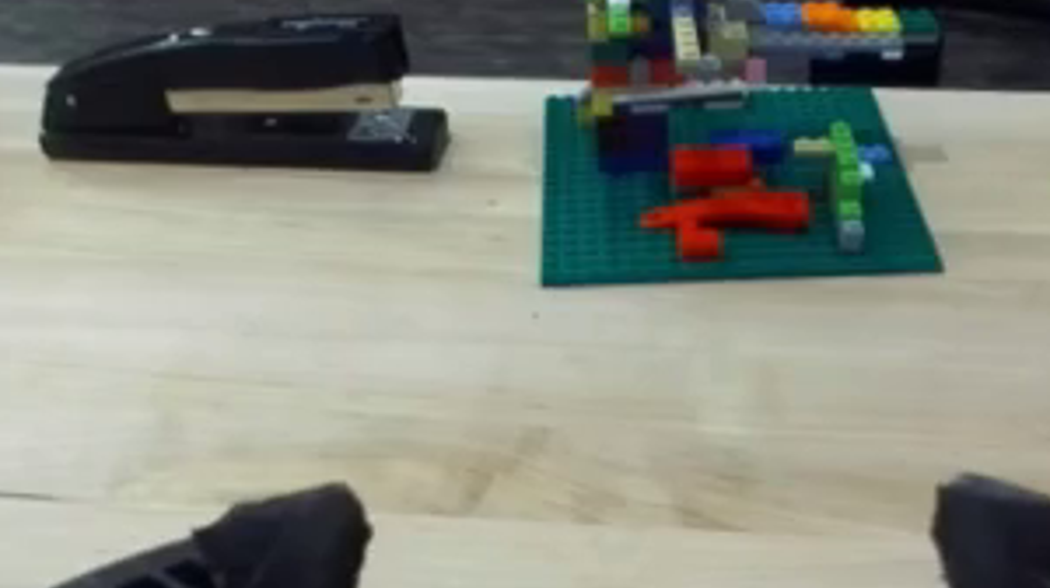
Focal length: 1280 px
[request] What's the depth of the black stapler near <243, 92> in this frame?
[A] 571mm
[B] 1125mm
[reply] [A]
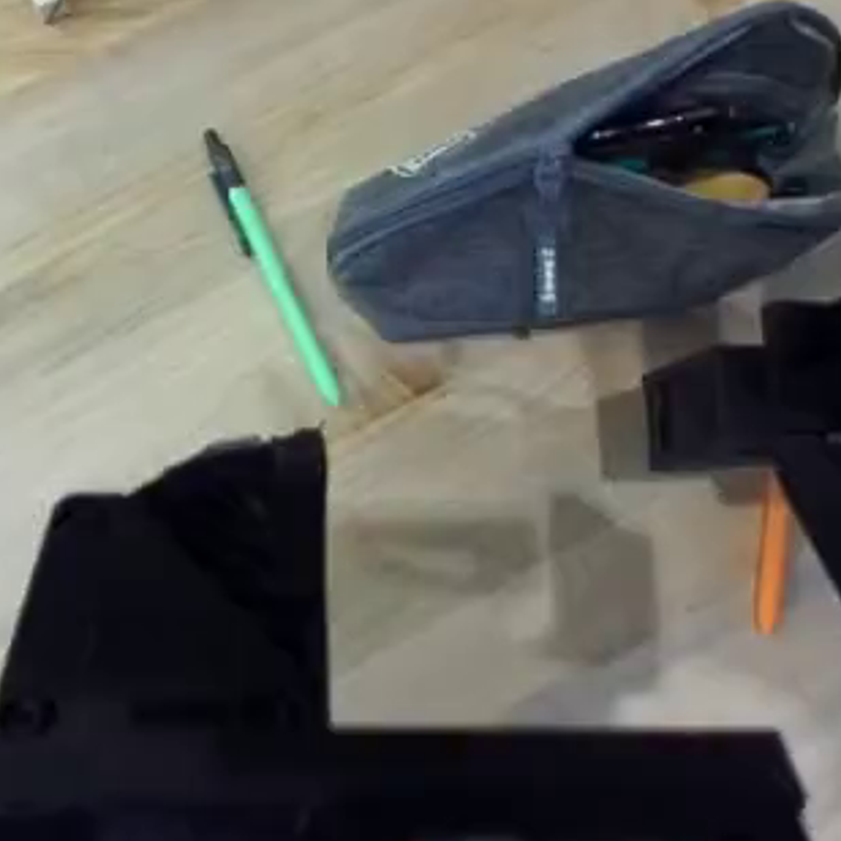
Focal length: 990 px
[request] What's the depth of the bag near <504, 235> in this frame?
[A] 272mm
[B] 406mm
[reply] [B]
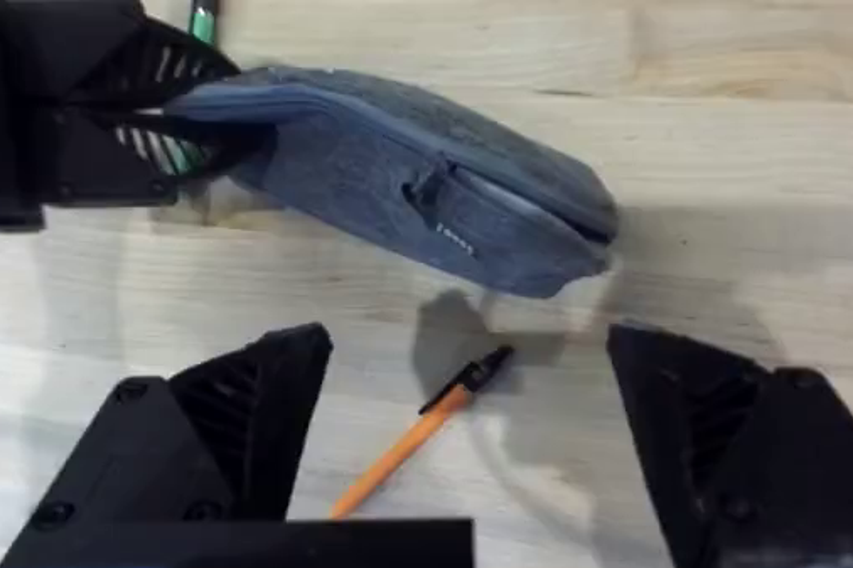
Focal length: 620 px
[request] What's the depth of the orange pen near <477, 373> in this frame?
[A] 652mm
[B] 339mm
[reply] [B]
